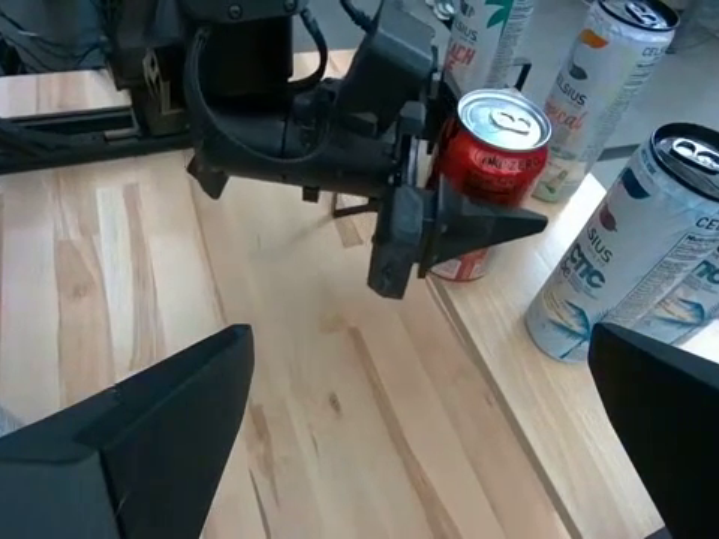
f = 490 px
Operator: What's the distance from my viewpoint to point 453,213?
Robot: Roughly 25.5 centimeters
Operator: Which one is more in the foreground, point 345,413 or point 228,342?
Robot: Point 228,342
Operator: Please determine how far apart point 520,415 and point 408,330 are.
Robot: Roughly 20.6 centimeters
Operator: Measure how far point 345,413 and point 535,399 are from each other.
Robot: Roughly 18.6 centimeters
